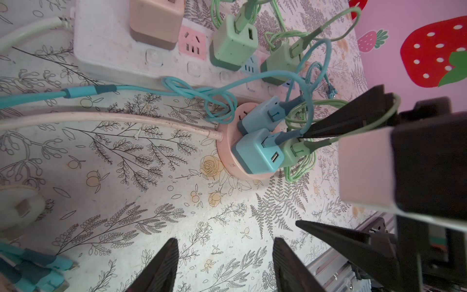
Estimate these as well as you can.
what is distance of the white power strip to the camera
Options: 8.8 inches | 5.8 inches
=> 5.8 inches
Along the gripper frame's vertical axis, how far is the white power strip from where the gripper points?
Options: down: 3.6 inches | up: 3.6 inches
=> up: 3.6 inches
hmm, the white power strip... left of my hand or right?
Options: left | right
=> left
